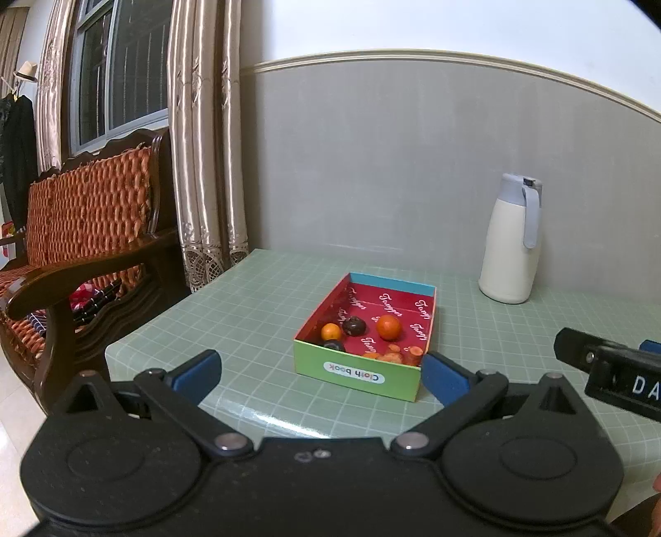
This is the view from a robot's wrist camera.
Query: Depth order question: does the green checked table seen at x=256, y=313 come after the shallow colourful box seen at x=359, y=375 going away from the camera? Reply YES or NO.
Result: YES
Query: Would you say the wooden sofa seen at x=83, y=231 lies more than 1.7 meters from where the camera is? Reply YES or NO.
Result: NO
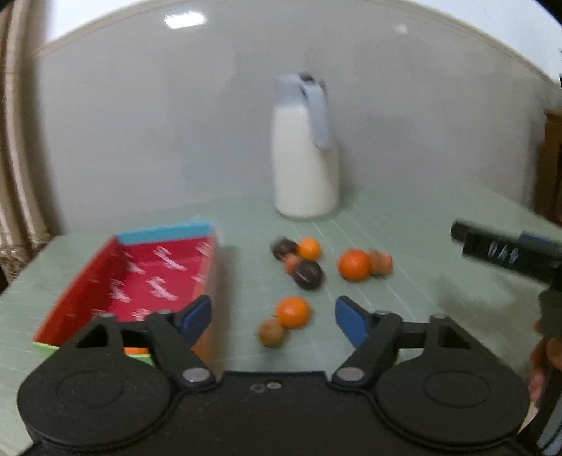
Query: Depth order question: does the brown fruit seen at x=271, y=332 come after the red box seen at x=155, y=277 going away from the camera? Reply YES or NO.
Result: NO
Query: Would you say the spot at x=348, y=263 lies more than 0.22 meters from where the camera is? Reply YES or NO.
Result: YES
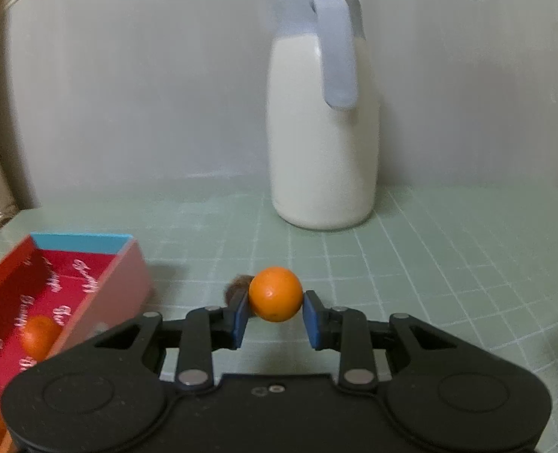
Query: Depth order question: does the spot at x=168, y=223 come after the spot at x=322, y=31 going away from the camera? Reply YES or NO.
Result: YES
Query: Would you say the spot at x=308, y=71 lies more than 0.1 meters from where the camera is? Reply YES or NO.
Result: YES
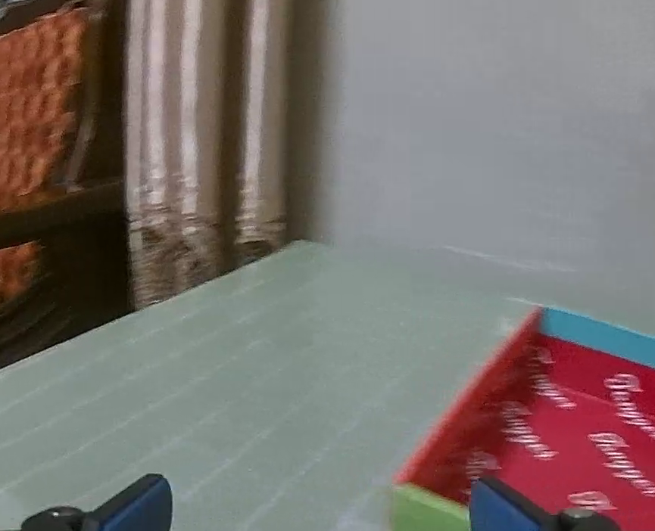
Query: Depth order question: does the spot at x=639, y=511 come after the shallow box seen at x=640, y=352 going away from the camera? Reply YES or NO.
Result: NO
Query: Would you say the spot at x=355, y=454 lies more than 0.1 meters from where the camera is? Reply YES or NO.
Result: YES
